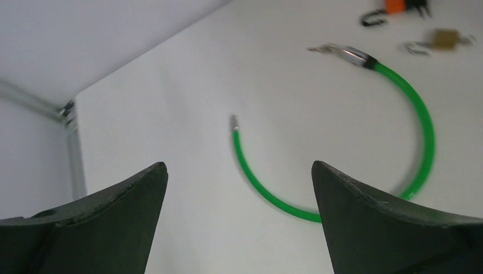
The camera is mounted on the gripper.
What's the fingertip-to-target distance if the target is the small brass padlock at pixel (446, 38)?
44.2 centimeters away.

